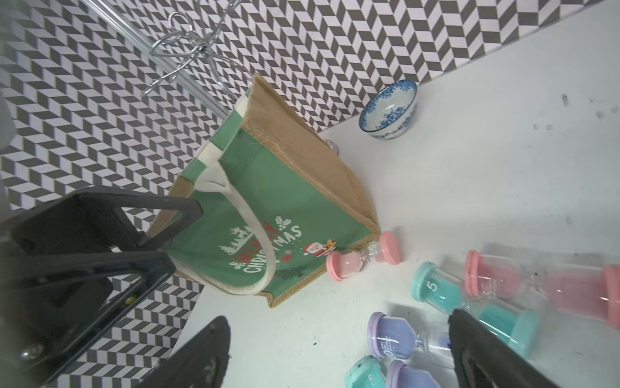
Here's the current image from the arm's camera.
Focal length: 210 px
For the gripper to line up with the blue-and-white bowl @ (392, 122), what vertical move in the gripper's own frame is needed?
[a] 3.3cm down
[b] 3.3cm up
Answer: b
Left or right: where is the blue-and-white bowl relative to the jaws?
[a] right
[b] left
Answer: a
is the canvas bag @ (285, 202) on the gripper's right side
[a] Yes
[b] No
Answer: b
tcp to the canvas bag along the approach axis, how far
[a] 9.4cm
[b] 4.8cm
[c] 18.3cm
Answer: c
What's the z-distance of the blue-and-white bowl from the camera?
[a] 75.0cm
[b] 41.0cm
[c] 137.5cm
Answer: b
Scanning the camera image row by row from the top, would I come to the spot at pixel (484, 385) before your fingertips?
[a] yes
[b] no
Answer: b
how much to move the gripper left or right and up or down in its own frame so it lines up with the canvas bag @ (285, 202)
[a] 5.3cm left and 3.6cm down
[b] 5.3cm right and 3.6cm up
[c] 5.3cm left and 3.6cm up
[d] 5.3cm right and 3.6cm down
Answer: a
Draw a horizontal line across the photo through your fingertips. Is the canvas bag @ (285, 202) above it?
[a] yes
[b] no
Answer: a
